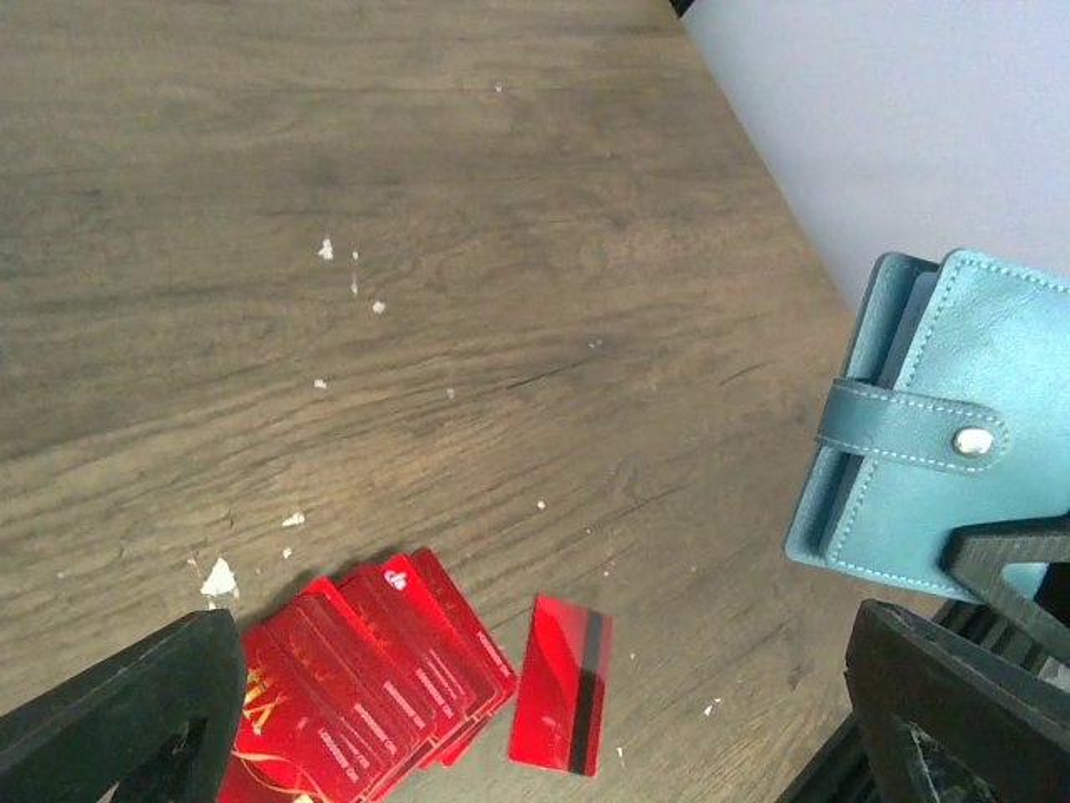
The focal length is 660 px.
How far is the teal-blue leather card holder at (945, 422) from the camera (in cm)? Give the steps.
True size ≈ 10.4 cm
Edges: (909, 588), (1004, 262)
Size in pixels = √((1004 - 909)² + (588 - 262)²) = 340 px
Depth = focal length · true size / size in pixels = 660 · 10.4 / 340 = 20.2 cm
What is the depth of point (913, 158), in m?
0.628
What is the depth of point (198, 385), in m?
0.321
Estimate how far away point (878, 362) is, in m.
0.203
